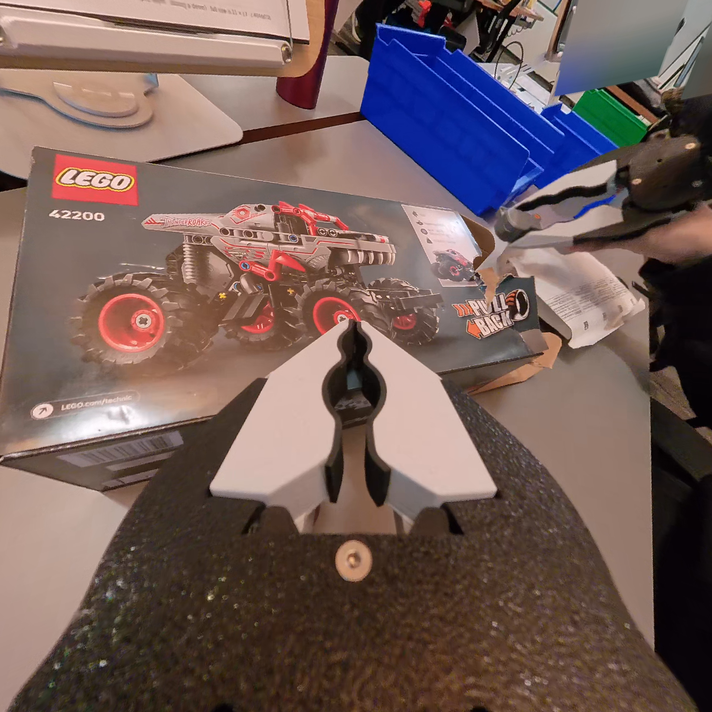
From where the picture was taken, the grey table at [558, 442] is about 29.3 centimetres away.
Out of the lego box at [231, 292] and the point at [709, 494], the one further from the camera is the point at [709, 494].
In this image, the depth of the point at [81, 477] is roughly 11.8 centimetres.
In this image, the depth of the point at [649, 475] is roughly 31.8 centimetres.
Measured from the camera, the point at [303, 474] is 6.8 centimetres away.
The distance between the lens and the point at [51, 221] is 12.0 centimetres.
